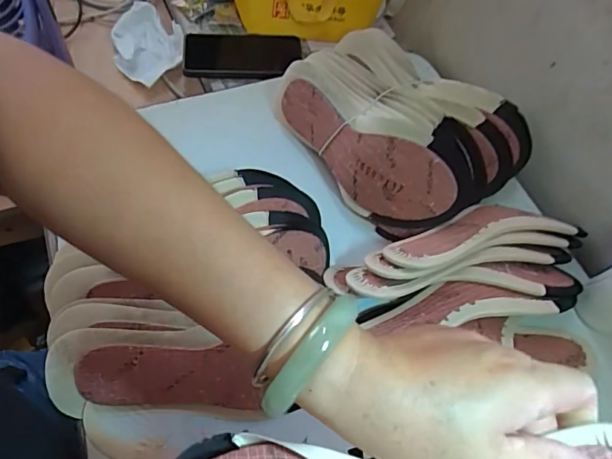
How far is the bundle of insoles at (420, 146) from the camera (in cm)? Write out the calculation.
Opposite edges: (342, 38), (472, 207)
True size ≈ 22.9 cm
Size in the image = √((472 - 342)² + (207 - 38)²) = 213 px
Focal length ≈ 470 px
Distance from the camera = focal length · true size / size in the image = 470 · 22.9 / 213 = 50.5 cm
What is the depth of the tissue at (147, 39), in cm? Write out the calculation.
Opposite edges: (120, 16), (181, 65)
True size ≈ 11.5 cm
Size in the image = √((181 - 120)² + (65 - 16)²) = 78 px
Distance from the camera = focal length · true size / size in the image = 470 · 11.5 / 78 = 69.3 cm
